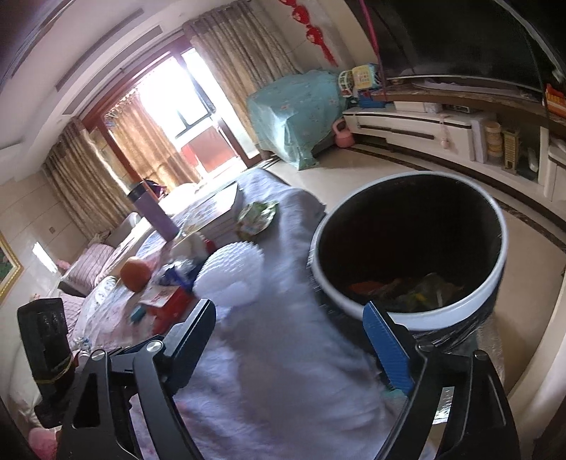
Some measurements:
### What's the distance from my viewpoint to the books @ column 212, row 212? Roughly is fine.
about 17 inches

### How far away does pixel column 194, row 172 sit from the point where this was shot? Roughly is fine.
about 124 inches

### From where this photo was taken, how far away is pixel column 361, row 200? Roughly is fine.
about 10 inches

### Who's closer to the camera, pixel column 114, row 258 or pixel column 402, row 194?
pixel column 402, row 194

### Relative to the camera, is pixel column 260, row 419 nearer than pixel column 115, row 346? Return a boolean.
true

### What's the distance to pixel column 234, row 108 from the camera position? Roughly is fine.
about 77 inches

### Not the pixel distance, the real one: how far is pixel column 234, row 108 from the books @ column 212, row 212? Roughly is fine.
about 82 inches

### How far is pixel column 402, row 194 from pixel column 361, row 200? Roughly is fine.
about 2 inches

